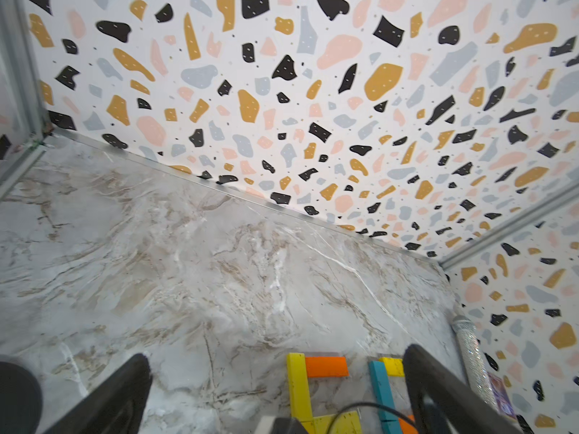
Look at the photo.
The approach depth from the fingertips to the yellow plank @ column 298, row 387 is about seventeen centimetres.
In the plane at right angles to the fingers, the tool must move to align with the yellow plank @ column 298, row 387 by five centimetres right and thirty centimetres down.
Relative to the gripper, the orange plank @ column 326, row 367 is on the right.
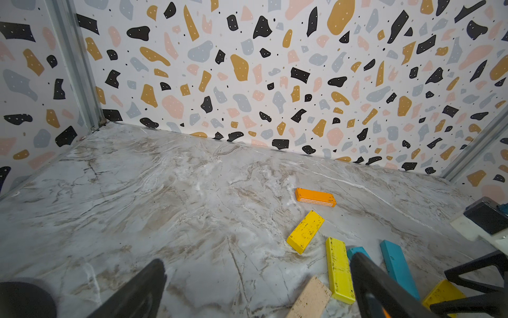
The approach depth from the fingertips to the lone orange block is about twenty-six centimetres.
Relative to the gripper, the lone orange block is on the right.
